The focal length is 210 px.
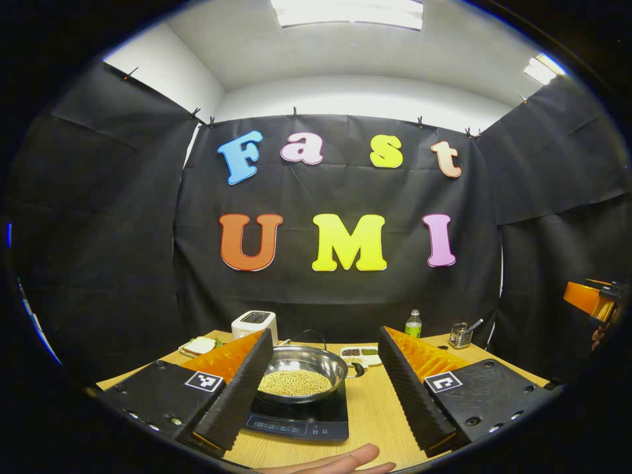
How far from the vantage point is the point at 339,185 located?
1.02m

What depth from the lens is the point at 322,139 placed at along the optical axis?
3.465ft

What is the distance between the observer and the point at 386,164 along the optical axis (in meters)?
1.03

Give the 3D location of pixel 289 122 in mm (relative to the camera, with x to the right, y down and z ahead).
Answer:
(-168, -774, 1084)

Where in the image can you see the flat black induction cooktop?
[301, 421]

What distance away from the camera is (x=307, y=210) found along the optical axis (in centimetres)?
100.9

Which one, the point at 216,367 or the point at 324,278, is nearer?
the point at 216,367

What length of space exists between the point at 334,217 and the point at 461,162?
2.892ft

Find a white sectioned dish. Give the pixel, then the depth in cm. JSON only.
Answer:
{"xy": [357, 352], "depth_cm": 67.4}

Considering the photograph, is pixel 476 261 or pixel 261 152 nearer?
pixel 476 261

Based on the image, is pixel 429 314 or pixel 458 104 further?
pixel 458 104

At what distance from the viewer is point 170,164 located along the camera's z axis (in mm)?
890

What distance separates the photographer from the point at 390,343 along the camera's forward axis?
0.11m

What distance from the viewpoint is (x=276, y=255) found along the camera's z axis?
97.6cm

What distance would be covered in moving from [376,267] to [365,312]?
24.8cm

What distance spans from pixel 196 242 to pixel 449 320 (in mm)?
1364

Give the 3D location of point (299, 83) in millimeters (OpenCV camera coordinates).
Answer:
(-192, -1615, 1448)

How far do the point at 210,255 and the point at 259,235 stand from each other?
0.29 meters

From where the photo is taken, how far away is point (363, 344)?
2.532ft

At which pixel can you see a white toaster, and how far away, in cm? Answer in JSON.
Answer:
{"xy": [254, 324], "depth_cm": 63.0}
